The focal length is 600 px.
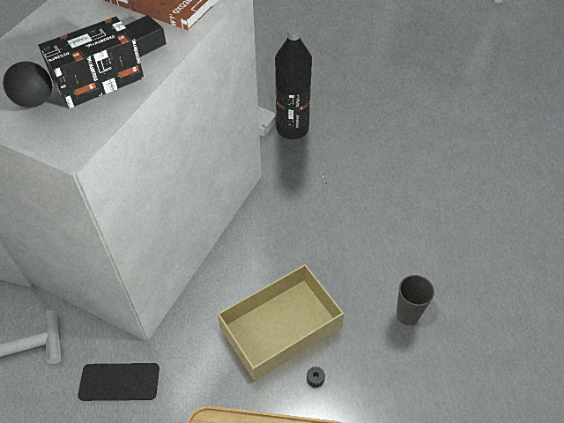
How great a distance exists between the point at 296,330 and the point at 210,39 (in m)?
0.61

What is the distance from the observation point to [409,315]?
122.3 cm

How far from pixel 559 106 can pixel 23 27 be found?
1362mm

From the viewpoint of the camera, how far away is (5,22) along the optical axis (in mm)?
1895

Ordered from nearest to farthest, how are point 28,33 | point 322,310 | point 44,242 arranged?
point 28,33 → point 44,242 → point 322,310

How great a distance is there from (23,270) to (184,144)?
1.625 ft

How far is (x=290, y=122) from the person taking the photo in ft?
5.06

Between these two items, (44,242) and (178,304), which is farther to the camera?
(178,304)

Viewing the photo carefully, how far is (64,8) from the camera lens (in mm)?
1049

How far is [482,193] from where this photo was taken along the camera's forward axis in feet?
4.85

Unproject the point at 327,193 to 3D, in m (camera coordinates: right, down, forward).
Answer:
(0.112, -0.044, 1.481)

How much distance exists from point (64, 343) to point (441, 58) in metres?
1.29

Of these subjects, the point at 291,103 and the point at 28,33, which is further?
the point at 291,103

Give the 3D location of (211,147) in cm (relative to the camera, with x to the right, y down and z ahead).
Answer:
(-13.9, -12.5, 118.3)

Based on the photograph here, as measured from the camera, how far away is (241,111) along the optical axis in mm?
1250

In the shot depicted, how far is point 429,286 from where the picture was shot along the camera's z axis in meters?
1.21

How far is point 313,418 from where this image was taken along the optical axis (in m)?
1.14

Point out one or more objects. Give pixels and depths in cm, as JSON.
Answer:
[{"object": "box", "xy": [92, 61], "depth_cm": 86.6}]
